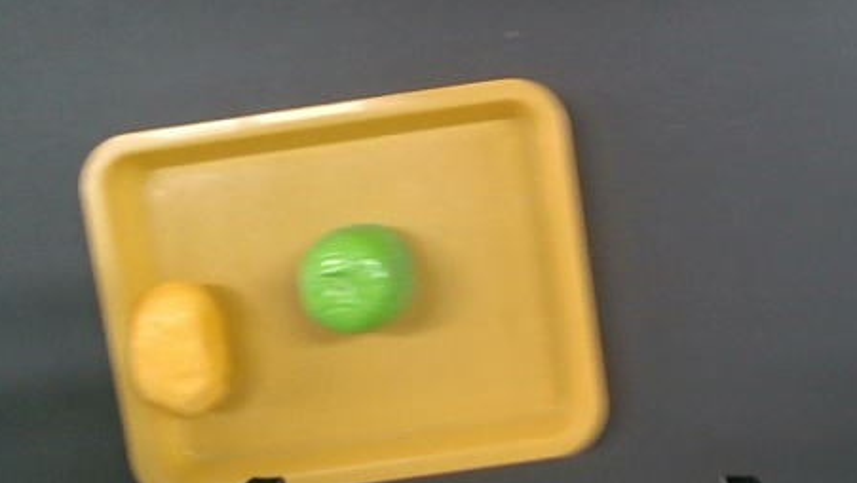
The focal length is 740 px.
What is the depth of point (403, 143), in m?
0.529
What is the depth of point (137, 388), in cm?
50.3
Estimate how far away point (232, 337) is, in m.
0.536
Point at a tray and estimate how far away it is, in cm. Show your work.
Pixel: (477, 166)
Endpoints: (318, 107), (371, 482)
Size in the image = √((371 - 318)² + (482 - 107)²) = 379 px
Real size ≈ 26.7 cm
Depth = focal length · real size / size in the image = 740 · 26.7 / 379 = 52.1 cm
